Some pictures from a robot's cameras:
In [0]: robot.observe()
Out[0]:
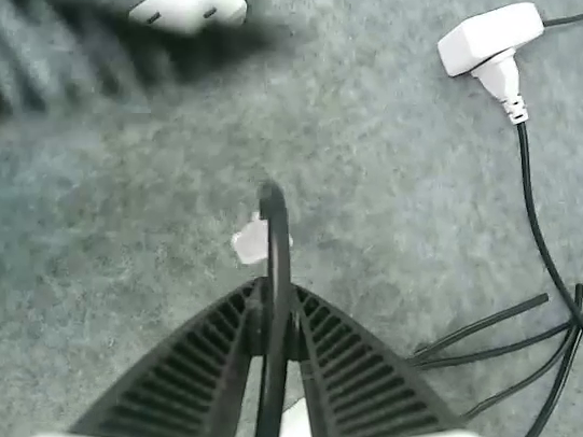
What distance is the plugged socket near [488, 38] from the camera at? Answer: about 0.240 meters
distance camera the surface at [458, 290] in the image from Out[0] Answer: about 0.260 meters
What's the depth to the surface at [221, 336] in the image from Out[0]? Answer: about 0.105 meters
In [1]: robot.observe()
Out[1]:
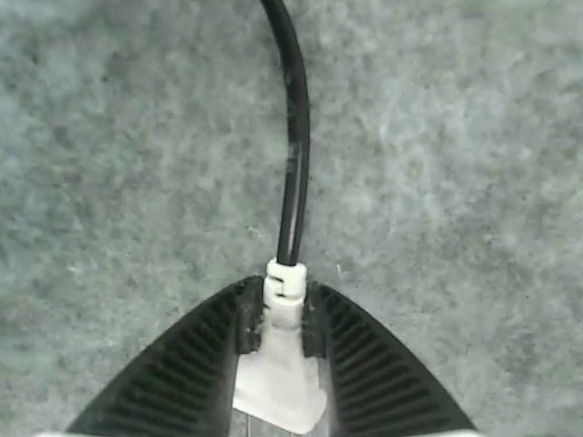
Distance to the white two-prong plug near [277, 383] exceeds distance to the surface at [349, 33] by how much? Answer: about 0.028 meters
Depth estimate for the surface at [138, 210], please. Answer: about 0.115 meters
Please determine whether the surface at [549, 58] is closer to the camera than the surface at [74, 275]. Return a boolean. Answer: true
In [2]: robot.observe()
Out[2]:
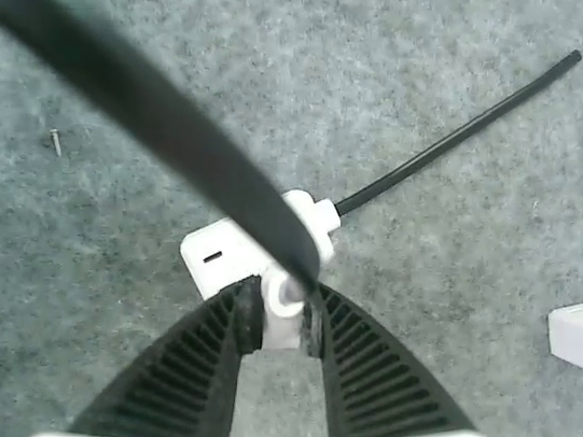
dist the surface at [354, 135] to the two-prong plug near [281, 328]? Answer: about 0.093 meters
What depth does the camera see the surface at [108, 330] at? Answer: about 0.182 meters
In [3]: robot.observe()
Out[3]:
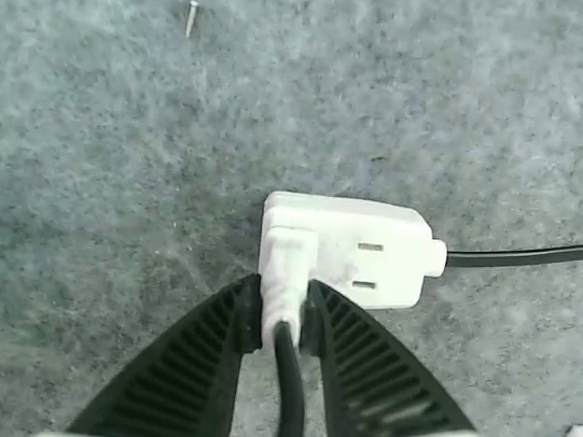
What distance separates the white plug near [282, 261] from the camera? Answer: about 0.131 meters
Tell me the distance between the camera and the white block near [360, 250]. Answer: about 0.134 meters
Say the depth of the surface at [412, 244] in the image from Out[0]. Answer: about 0.256 meters
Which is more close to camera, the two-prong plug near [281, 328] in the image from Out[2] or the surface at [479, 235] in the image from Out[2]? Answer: the two-prong plug near [281, 328] in the image from Out[2]
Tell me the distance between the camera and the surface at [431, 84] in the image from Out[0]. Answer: about 0.263 meters
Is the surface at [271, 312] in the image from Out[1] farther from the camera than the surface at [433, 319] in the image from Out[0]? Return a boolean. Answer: false
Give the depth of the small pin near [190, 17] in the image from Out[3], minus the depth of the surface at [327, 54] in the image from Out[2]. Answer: -0.054 meters
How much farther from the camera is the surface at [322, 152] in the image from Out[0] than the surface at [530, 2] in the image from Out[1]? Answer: 0.154 meters
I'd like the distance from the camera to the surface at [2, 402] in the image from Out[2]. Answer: about 0.178 meters
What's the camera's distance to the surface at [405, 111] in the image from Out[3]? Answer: about 0.142 meters
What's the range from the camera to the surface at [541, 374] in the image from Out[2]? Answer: about 0.211 meters
